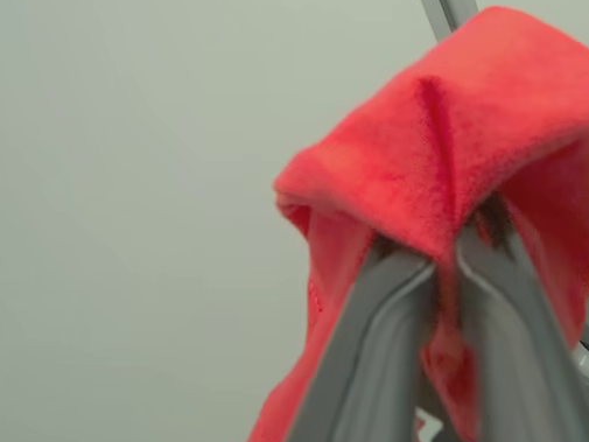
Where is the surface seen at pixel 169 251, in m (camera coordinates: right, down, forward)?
(-0.121, 0.028, 0.622)

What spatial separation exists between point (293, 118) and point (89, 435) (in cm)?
37.2

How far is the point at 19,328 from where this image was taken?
0.582 meters

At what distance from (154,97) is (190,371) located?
0.287m

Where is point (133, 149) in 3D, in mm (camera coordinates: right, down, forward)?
(-151, -71, 590)

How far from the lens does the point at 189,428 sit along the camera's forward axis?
66.4 cm

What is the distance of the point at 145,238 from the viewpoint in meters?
0.611

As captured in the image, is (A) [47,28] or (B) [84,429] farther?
(B) [84,429]

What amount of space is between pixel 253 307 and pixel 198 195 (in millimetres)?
141

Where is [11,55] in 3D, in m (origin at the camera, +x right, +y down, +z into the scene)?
(-0.240, -0.144, 0.531)

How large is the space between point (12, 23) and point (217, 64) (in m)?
0.179

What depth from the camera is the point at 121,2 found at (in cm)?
55.7

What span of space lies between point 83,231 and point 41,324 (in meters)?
0.090

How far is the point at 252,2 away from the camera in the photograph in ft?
1.987

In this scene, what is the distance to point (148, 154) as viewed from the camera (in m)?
0.597

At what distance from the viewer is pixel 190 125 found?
1.988ft

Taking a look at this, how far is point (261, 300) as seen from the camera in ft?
2.204

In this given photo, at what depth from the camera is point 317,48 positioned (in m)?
0.644

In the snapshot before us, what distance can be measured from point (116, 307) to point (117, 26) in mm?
269
